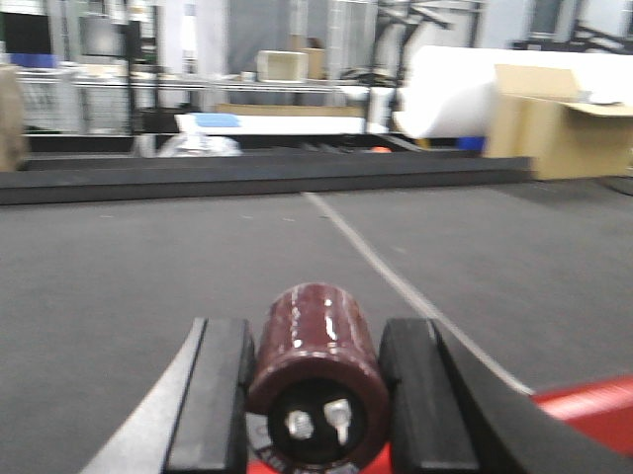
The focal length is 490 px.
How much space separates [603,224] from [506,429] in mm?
1250

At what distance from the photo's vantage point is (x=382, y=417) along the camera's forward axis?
95mm

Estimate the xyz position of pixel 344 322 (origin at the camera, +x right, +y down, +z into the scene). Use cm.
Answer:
(0.7, 2.2, 10.9)

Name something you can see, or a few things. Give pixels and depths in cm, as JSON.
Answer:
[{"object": "dark maroon cylindrical capacitor", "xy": [315, 346], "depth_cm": 9.7}]

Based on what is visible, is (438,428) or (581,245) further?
(581,245)

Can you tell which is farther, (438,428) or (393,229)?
(393,229)

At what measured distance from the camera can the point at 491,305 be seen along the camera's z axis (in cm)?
78.8

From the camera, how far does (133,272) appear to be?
2.739 ft

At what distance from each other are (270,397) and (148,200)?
117.0 cm

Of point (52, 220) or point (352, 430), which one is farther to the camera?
point (52, 220)

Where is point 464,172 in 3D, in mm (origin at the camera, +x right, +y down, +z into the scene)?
(469, -155, 1535)

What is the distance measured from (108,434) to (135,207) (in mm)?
717

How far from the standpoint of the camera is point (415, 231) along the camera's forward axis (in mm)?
1055

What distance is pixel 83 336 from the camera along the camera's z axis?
65.9 cm

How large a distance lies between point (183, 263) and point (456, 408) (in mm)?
827

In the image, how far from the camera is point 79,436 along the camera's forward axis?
494mm

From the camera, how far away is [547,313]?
2.509 feet

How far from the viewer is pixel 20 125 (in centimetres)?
143.0
